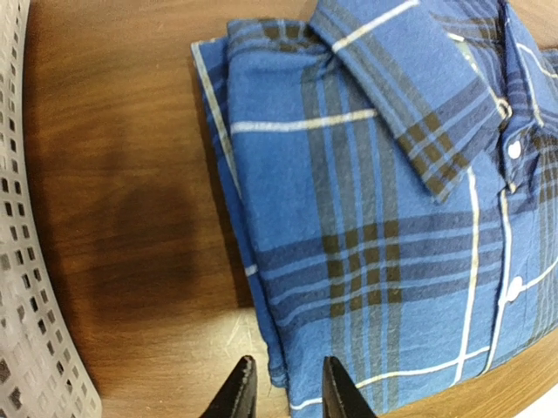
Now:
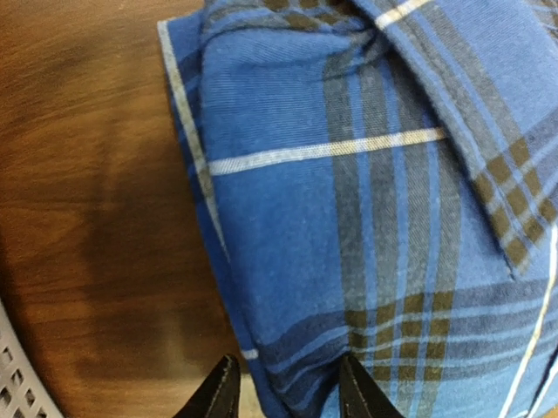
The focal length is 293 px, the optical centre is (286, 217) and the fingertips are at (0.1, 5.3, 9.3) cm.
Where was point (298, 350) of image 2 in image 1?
[286, 264]
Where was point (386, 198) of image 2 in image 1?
[343, 151]
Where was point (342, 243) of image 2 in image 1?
[315, 183]
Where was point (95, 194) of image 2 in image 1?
[136, 163]
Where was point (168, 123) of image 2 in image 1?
[194, 114]
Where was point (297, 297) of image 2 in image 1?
[287, 223]
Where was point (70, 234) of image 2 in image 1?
[112, 194]
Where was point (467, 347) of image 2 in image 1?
[417, 269]
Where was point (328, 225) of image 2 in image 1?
[306, 172]
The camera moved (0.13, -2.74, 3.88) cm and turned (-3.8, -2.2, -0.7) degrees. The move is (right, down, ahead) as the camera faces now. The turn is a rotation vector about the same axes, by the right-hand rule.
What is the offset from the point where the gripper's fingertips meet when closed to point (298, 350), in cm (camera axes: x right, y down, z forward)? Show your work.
Match in image 1: (286, 264)
Lens distortion: too large to triangulate
Depth by eye: about 8.4 cm
Right of the camera: about 0.4 cm
Down from the camera: about 4.1 cm
Offset = (right, down, depth) - fingertips = (0.4, 4.1, 8.4) - (0.1, 5.3, 9.3) = (0.3, -1.2, -0.9) cm
Between the fingers? maybe
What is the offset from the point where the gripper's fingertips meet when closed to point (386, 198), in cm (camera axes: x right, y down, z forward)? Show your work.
Match in image 1: (343, 151)
Lens distortion: small
Corrected for the turn = (343, 151) rotated by (3.8, 2.2, 0.7) degrees = (357, 130)
Parallax in y = 130 - 198 = -68 px
Pixels from centre = 130 - 217 = -87 px
Depth = (focal length * move down - pixels from centre * move ahead) / parallax = (293 * (-2.74) - (-87) * 3.88) / (-68) = (-802.82 - (-337.56)) / (-68) = -465.26 / (-68) = 6.8 cm
Right of the camera = (x - centre x) * depth / focal length = (386 - 286) * 6.8 / 293 = 2.3 cm
Down from the camera = (y - centre y) * depth / focal length = (198 - 217) * 6.8 / 293 = -0.4 cm
Offset = (right, down, depth) - fingertips = (2.3, -0.4, 6.8) - (0.1, 5.3, 9.3) = (2.2, -5.7, -2.5) cm
Between the fingers? no
